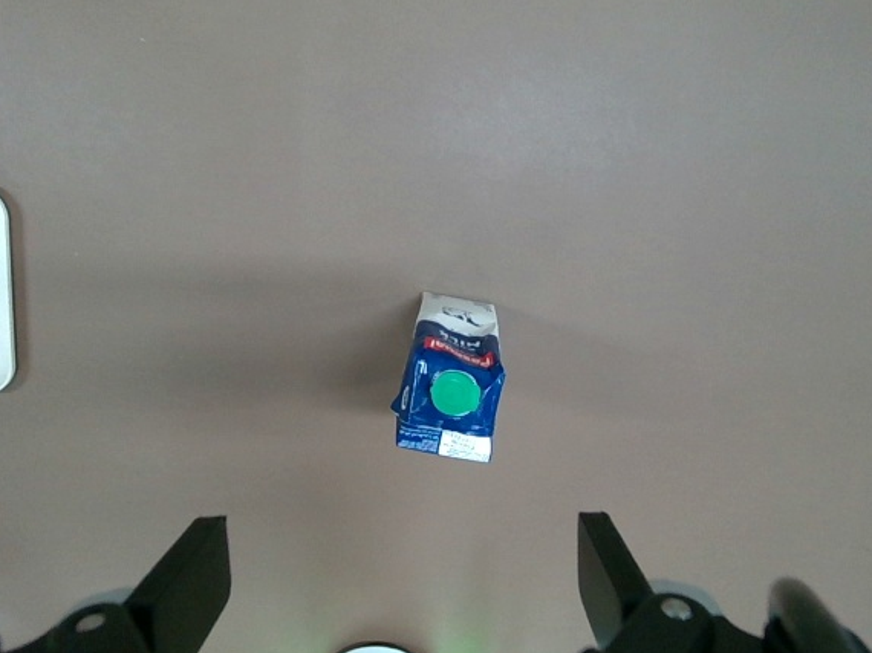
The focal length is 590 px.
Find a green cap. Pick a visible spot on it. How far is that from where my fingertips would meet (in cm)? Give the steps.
Where the fingertips would meet: at (403, 523), depth ≈ 16.4 cm
Green cap: at (455, 390), depth ≈ 41.8 cm
Forward = object depth − fingertip depth = 41.8 − 16.4 = 25.4 cm
Right of the fingertips ≈ 1.9 cm
Down from the fingertips ≈ -0.2 cm
Distance = √(forward² + right² + down²) = √(25.4² + 1.9² + (-0.2)²) = 25.5 cm
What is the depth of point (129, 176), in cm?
58.7
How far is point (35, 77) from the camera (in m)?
0.567
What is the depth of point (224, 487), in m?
0.656
